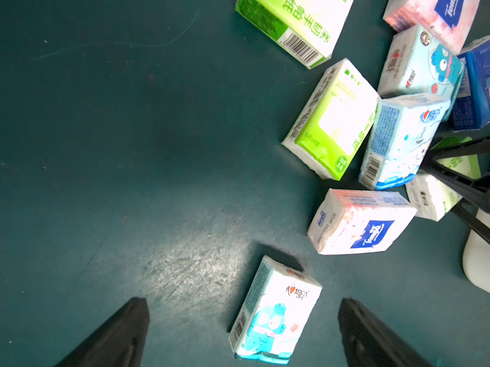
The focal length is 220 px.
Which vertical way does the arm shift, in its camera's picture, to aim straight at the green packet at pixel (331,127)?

In the gripper's camera frame, the direction toward the green packet at pixel (331,127) is up.

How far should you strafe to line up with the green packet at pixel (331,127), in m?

The lateral move that lines the hand up with the green packet at pixel (331,127) is 0.064 m right.

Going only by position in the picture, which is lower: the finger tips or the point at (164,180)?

The finger tips are lower in the picture.

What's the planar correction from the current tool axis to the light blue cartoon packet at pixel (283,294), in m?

The sideways and vertical offset from the gripper's axis to the light blue cartoon packet at pixel (283,294) is 0.030 m right and 0.058 m down.

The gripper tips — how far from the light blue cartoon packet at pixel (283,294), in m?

Right now, the light blue cartoon packet at pixel (283,294) is 0.086 m from the gripper tips.

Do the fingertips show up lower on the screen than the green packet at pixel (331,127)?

Yes.

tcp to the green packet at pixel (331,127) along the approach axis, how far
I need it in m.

Measured along the approach axis, the fingertips are short of the green packet at pixel (331,127) by 0.103 m.

